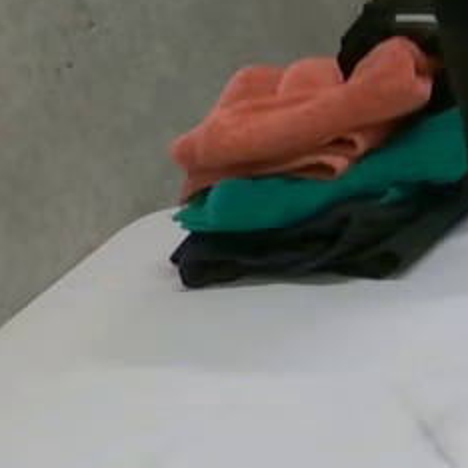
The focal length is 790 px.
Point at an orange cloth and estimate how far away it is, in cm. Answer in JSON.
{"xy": [307, 117], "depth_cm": 56.2}
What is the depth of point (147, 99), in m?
1.07
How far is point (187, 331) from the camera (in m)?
0.62
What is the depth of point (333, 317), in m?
0.54
